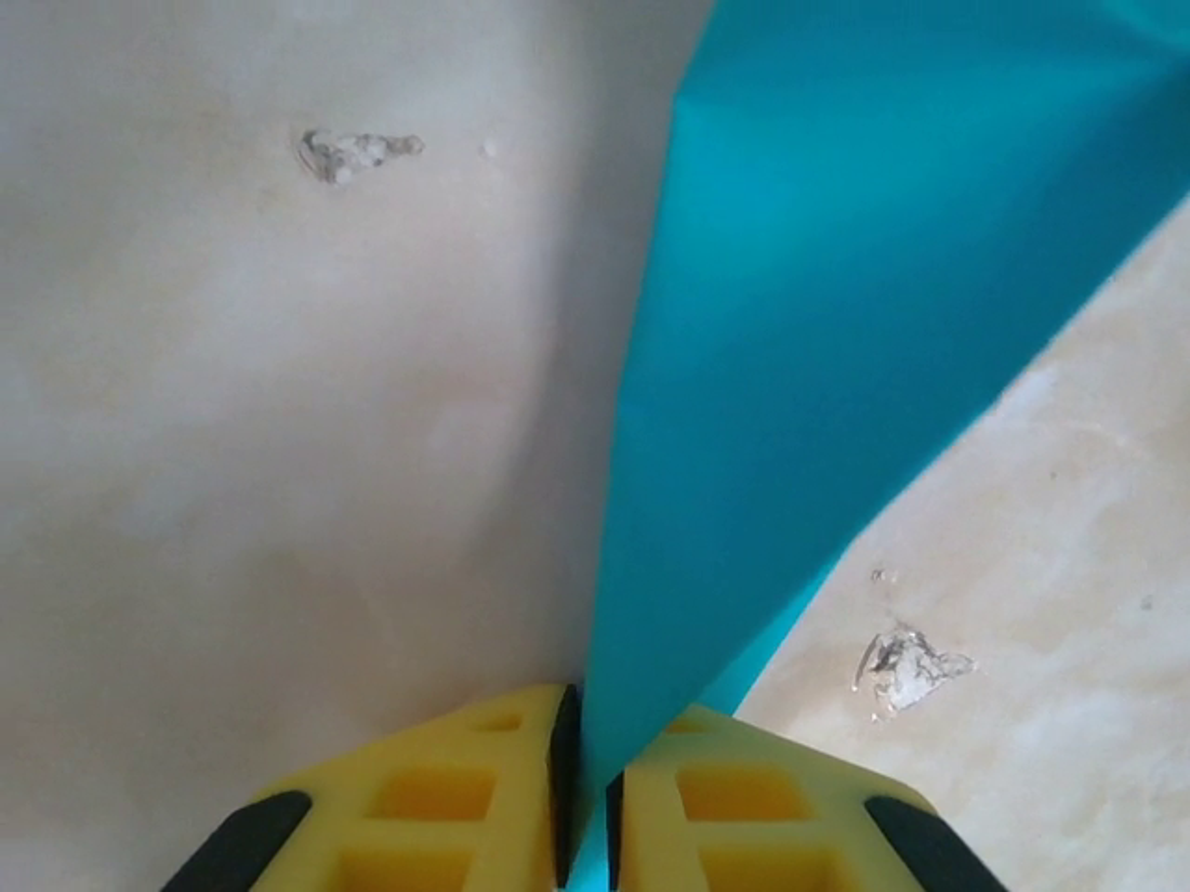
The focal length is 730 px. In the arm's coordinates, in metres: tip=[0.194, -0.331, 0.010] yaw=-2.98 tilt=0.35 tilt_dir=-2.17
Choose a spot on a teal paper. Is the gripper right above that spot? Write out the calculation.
Teal paper: at (906, 121)
Going straight down, the gripper lands at: (589, 719)
Error right in the picture ≈ 0.029 m
Error up in the picture ≈ 0.070 m
Picture right, in the arm's axes = (cos(yaw), sin(yaw)) = (cos(-2.98), sin(-2.98)) = (-0.987, -0.161)
Picture up, in the arm's axes = (-sin(yaw), cos(yaw)) = (0.161, -0.987)
Move = error right × picture right + error up × picture up = 0.029 × (-0.987, -0.161) + 0.070 × (0.161, -0.987) = (-0.017, -0.074) m
New position = tip + move = (0.194, -0.331) + (-0.017, -0.074) = (0.177, -0.405) m
Length of the move = √((-0.017)² + (-0.074)²) = 0.076 m
Lined up (within 0.02 m)? 0.076 ≥ 0.02, so no
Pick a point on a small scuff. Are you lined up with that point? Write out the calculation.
Small scuff: at (906, 668)
Going straight down, the gripper lands at: (589, 719)
Error right in the picture ≈ 0.046 m
Error up in the picture ≈ 0.002 m
Picture right, in the arm's axes = (cos(yaw), sin(yaw)) = (cos(-2.98), sin(-2.98)) = (-0.987, -0.161)
Picture up, in the arm's axes = (-sin(yaw), cos(yaw)) = (0.161, -0.987)
Move = error right × picture right + error up × picture up = 0.046 × (-0.987, -0.161) + 0.002 × (0.161, -0.987) = (-0.045, -0.009) m
New position = tip + move = (0.194, -0.331) + (-0.045, -0.009) = (0.149, -0.340) m
Length of the move = √((-0.045)² + (-0.009)²) = 0.046 m
Lined up (within 0.02 m)? 0.046 ≥ 0.02, so no
